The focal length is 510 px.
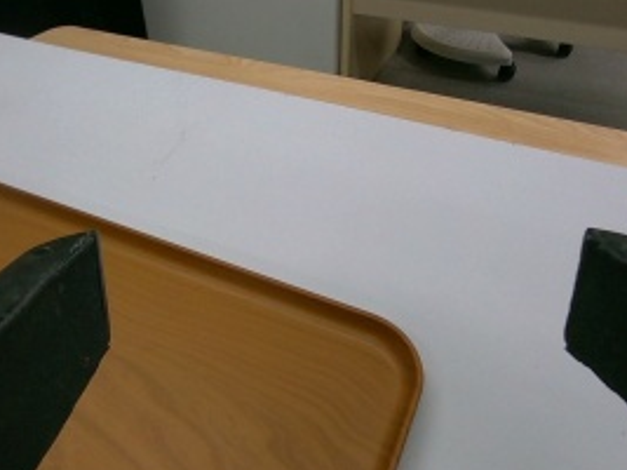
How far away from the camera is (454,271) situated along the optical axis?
0.987 feet

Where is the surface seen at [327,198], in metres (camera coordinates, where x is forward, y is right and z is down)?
(0.350, 0.009, -0.025)

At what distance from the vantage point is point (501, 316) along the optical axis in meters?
0.276

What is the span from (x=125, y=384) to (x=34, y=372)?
190mm

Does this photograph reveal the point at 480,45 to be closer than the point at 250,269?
No

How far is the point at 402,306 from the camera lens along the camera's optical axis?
0.281 m

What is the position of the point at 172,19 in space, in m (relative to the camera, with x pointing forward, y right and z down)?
(1.602, -0.455, -0.693)

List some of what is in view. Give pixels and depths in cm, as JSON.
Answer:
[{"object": "tray", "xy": [240, 348], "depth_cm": 25.7}]

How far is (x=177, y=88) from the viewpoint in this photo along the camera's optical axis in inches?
18.79

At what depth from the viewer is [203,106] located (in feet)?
1.477

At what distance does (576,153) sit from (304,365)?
0.298 m

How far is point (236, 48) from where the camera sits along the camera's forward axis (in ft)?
5.178

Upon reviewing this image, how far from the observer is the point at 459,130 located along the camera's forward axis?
1.439ft

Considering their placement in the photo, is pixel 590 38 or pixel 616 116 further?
pixel 616 116

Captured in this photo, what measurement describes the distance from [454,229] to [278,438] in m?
0.174

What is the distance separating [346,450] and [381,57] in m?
1.702

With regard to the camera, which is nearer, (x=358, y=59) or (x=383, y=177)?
(x=383, y=177)

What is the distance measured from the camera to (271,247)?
31.5cm
